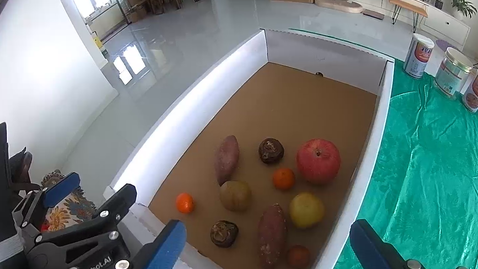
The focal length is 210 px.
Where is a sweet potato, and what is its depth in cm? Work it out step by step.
Position in the image: (272, 225)
Edge pixels: (257, 238), (286, 238)
Apparent size = 286 − 257 = 29 px
True size ≈ 3.7 cm
Depth = focal length × true size / apparent size = 210 × 3.7 / 29 = 26.8 cm
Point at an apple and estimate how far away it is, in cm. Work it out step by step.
Position in the image: (318, 156)
Edge pixels: (318, 139), (318, 184)
Apparent size = 184 − 139 = 45 px
True size ≈ 6.6 cm
Depth = focal length × true size / apparent size = 210 × 6.6 / 45 = 30.8 cm
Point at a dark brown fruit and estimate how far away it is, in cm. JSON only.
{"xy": [223, 233], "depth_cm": 27.3}
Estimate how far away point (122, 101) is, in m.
1.46
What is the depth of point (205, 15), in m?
2.22
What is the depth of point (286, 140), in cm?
36.7
